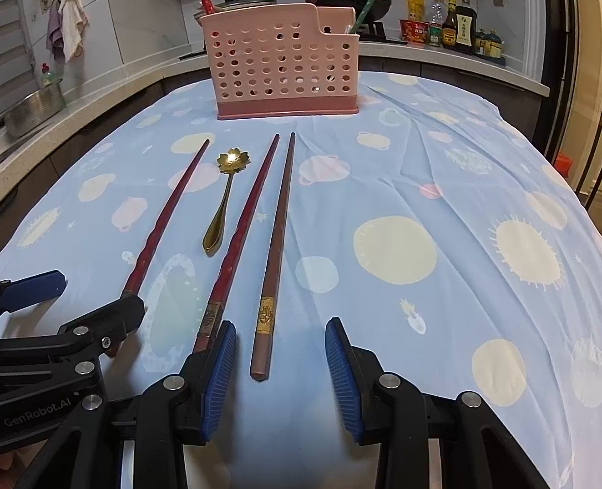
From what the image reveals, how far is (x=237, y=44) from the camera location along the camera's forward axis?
26.4cm

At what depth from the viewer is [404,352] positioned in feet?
0.375

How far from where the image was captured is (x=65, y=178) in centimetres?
27.9

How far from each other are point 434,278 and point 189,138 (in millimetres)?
289

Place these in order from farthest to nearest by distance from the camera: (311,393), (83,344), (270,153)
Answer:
1. (270,153)
2. (311,393)
3. (83,344)

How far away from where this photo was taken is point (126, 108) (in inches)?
22.47

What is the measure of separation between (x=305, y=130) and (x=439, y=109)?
0.755ft

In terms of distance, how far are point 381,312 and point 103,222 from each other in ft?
0.721

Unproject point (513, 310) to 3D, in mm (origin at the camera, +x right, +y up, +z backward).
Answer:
(120, -35, -122)

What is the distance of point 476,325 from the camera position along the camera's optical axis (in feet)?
0.392

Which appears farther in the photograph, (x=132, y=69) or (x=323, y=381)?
(x=132, y=69)

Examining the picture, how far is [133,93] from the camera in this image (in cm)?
57.8

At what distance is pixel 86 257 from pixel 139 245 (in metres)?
0.049

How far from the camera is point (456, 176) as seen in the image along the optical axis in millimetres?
215

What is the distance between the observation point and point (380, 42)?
67.4 centimetres

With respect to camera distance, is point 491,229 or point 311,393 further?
point 491,229

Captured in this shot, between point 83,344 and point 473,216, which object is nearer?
point 83,344

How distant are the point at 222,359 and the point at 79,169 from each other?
36.6 cm

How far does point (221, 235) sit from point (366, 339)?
0.346ft

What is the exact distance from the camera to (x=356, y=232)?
0.170m

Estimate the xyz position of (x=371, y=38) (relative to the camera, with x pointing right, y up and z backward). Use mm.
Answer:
(242, 678, -726)

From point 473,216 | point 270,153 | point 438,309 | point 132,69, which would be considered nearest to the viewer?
point 438,309

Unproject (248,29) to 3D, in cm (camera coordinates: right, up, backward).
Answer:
(-5.5, 24.9, -25.1)
